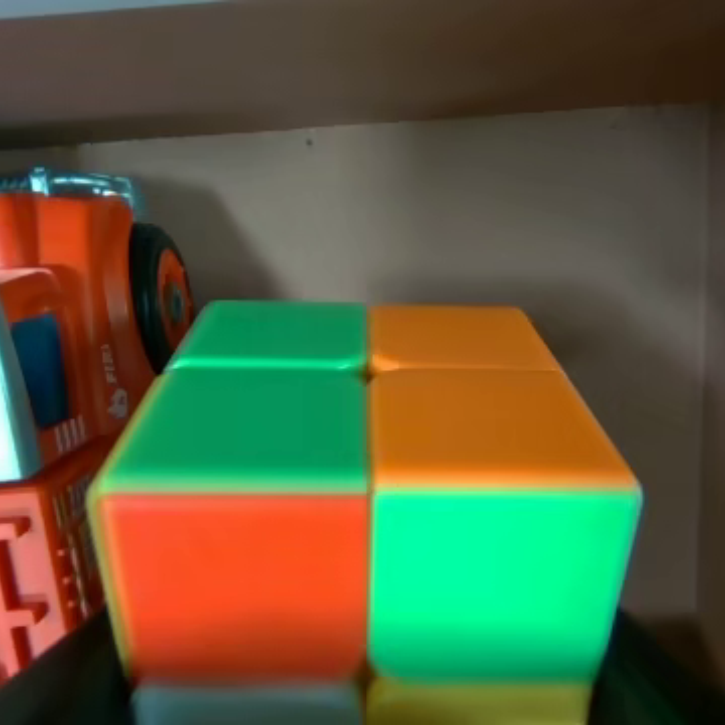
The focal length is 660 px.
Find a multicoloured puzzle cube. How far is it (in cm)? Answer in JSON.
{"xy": [363, 494], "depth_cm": 5.7}
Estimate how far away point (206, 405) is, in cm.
6.9
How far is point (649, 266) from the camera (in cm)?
15.4
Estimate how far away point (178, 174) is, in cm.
14.7
